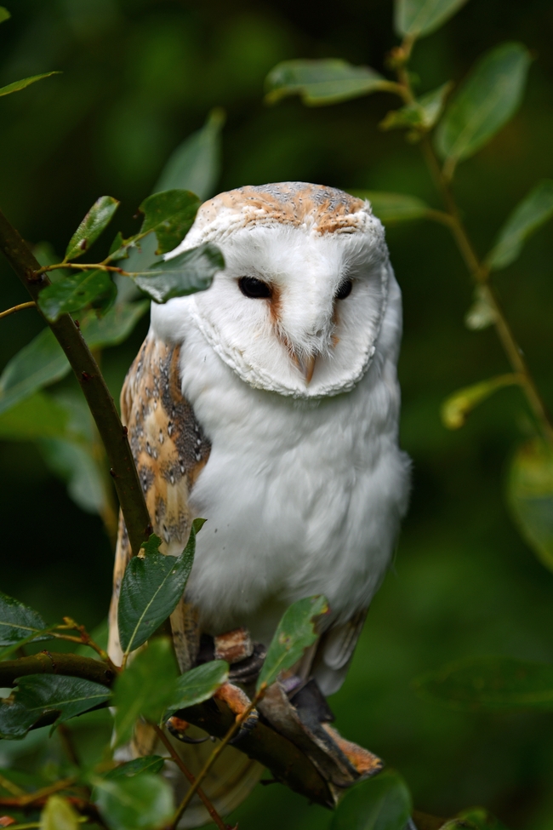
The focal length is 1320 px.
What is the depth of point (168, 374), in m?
0.65
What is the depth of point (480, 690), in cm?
57.9
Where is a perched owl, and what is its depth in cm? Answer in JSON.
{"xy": [273, 443], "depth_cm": 64.2}
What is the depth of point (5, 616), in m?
0.47
